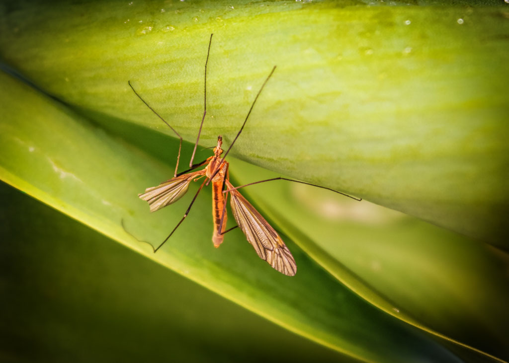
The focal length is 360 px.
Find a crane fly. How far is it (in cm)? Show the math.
Location: (221, 194)
Edges: (129, 81), (291, 274)
Apparent span = √((291 - 129)² + (274 - 81)²) = 252 px
True span ≈ 4.1 cm
Distance = focal length × true span / apparent span = 360 × 4.1 / 252 = 5.9 cm
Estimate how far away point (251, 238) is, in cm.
5.8
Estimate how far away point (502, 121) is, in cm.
3.9
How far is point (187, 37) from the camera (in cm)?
4.7
